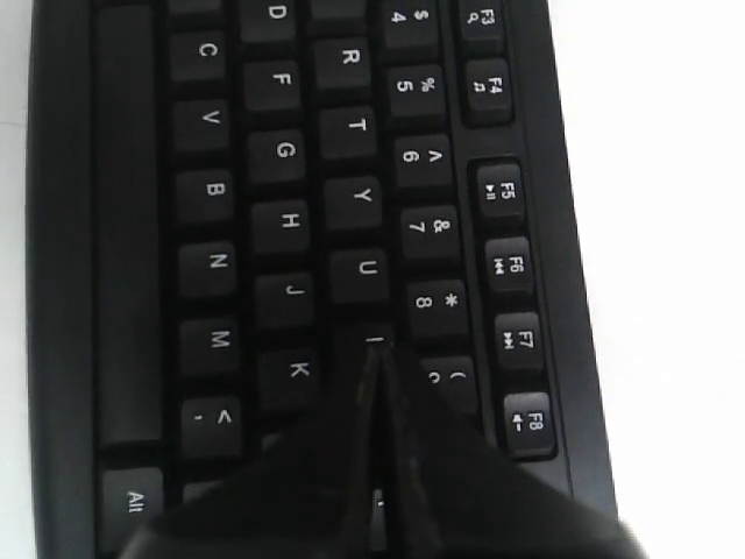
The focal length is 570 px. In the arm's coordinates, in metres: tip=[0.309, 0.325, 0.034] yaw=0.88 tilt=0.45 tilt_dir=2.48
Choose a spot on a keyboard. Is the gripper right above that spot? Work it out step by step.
Keyboard: pixel (277, 186)
Going straight down, the gripper lands at: (377, 405)
Gap right in the picture ~ -0.026 m
Gap up in the picture ~ 0.053 m
Picture right, in the arm's axes = (cos(yaw), sin(yaw)) = (cos(0.88), sin(0.88)) = (0.637, 0.771)
Picture up, in the arm's axes = (-sin(yaw), cos(yaw)) = (-0.771, 0.637)
Move = gap right * picture right + gap up * picture up = -0.026 * (0.637, 0.771) + 0.053 * (-0.771, 0.637) = (-0.057, 0.014) m
Goal = tip + move = (0.309, 0.325) + (-0.057, 0.014) = (0.252, 0.339) m
Length of the move = sqrt((-0.057)**2 + 0.014**2) = 0.059 m
Lined up (within 0.02 m)? 0.059 >= 0.02, so no
